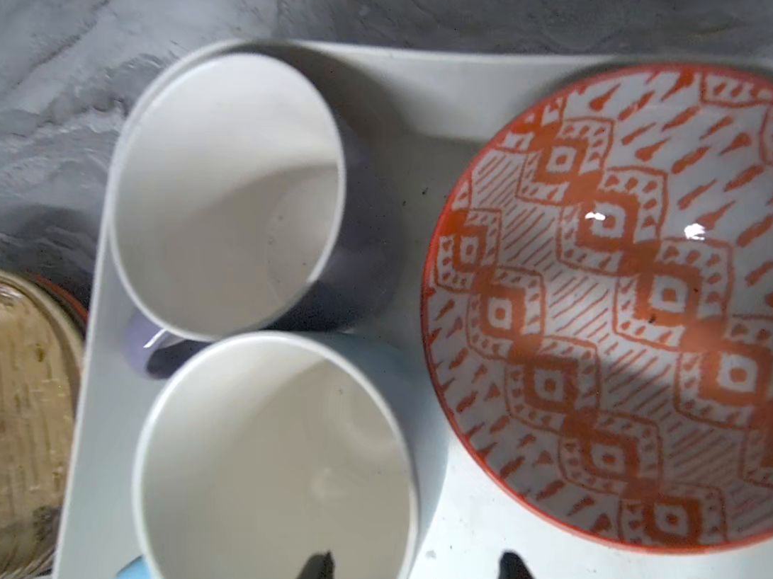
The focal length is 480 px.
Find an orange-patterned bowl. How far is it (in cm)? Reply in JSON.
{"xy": [680, 324], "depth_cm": 16.0}
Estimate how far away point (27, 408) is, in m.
0.252
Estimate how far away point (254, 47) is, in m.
0.165
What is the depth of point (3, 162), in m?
0.292
